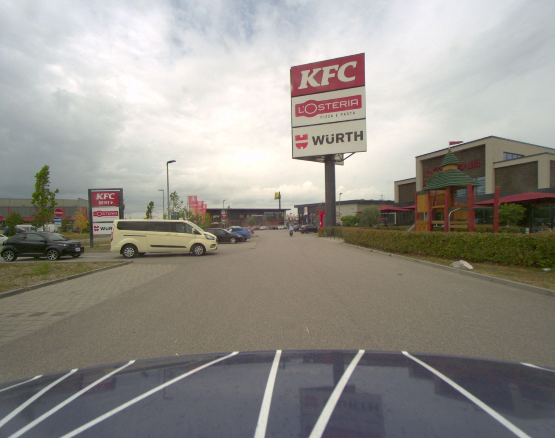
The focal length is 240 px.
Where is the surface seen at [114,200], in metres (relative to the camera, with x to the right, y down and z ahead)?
(-11.90, -1.33, 18.10)

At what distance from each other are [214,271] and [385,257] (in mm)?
7737

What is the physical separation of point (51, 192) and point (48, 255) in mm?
12854

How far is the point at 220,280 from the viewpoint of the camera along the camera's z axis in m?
7.48

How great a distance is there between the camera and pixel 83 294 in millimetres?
6428

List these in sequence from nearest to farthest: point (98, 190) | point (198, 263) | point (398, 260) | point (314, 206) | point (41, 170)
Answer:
point (398, 260), point (198, 263), point (98, 190), point (41, 170), point (314, 206)

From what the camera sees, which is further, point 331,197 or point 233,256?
point 331,197

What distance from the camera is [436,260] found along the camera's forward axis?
371 inches

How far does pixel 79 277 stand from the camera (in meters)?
8.56

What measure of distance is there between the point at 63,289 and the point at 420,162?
113 feet

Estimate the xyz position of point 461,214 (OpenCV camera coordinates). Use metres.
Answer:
(9.70, -0.21, 12.84)

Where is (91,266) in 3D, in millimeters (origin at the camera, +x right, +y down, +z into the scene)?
(-7968, 2078, 10506)

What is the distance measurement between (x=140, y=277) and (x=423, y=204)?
46.8 ft

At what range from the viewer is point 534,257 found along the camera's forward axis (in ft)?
23.4

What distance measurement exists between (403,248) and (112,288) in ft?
35.3

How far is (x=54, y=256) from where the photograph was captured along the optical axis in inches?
467

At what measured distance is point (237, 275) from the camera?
27.2 ft

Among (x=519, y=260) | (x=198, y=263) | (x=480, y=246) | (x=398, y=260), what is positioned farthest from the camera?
(x=198, y=263)

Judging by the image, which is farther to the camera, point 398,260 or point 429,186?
point 429,186

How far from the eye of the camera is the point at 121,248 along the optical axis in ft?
39.8

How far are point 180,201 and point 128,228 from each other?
44.7 feet

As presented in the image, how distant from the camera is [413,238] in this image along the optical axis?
10164 millimetres

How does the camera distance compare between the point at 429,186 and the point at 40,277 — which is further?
the point at 429,186
